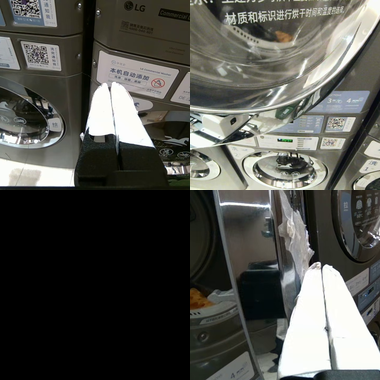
Question: Of the surface at (342, 234) and the surface at (210, 373), is the latter farther from the camera? True or false?
Answer: False

Question: How far into the scene is the surface at (209, 354), counting from the camera (cm)? Tell me briefly.
Answer: Close to 47.4 cm.

Question: What's the camera depth reading for the surface at (370, 300) (cm)? Tell me briefly.
Answer: Depth: 102.5 cm.

